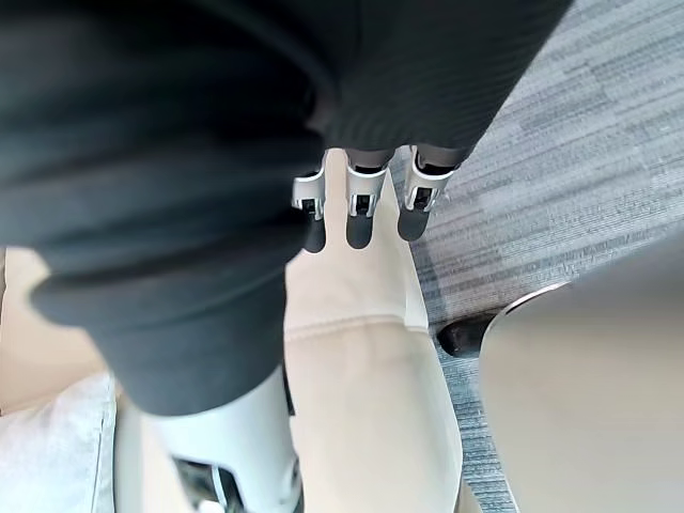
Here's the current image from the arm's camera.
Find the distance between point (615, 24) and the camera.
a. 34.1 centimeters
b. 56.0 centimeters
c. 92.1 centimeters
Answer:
b
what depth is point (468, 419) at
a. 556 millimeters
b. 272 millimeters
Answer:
a
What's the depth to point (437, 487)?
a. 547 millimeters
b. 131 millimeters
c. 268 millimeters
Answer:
c
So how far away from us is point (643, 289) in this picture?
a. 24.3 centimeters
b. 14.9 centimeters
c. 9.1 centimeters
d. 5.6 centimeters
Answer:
b
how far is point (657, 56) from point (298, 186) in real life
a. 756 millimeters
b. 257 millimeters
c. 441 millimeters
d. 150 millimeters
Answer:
a
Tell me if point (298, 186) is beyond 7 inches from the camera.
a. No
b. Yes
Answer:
a
